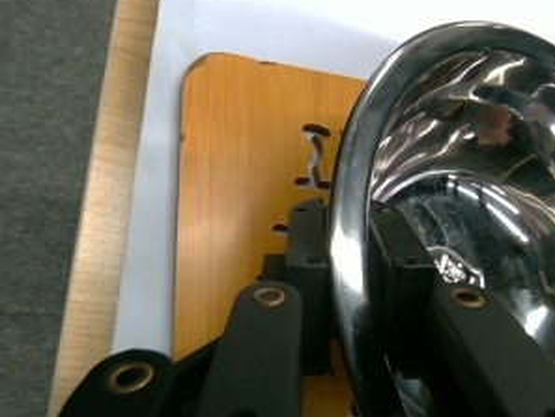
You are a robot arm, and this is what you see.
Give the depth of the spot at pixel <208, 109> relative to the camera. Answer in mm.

129

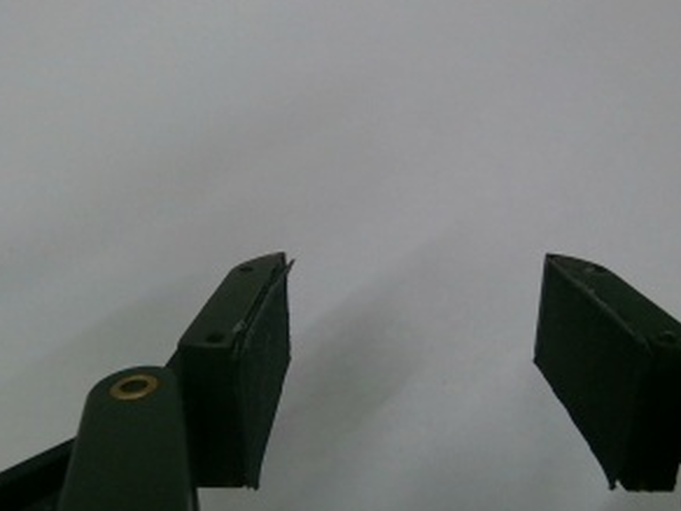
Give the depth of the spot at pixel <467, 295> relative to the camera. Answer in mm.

145

